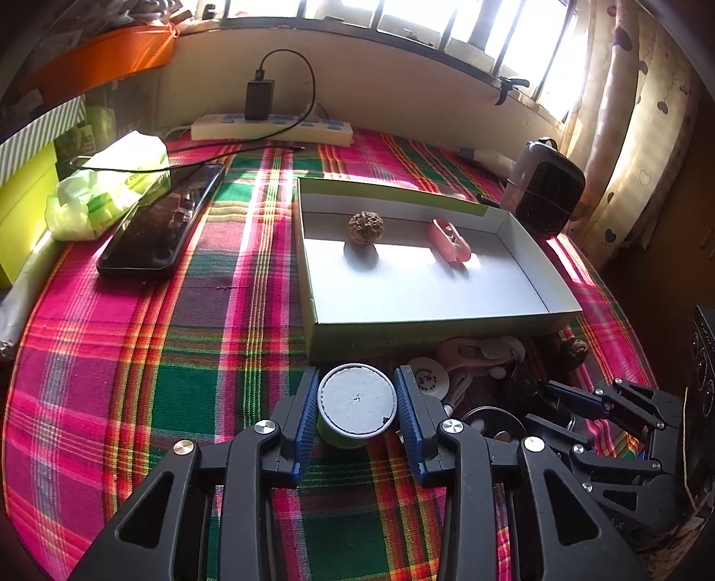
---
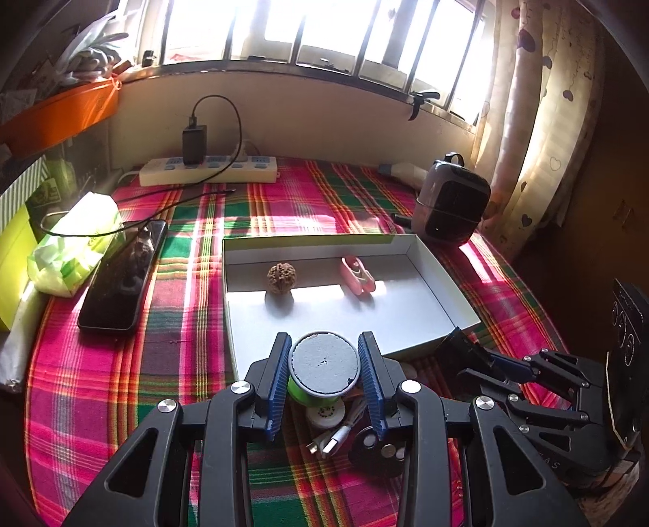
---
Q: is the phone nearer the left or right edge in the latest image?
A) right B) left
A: B
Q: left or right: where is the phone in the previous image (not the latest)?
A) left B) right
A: A
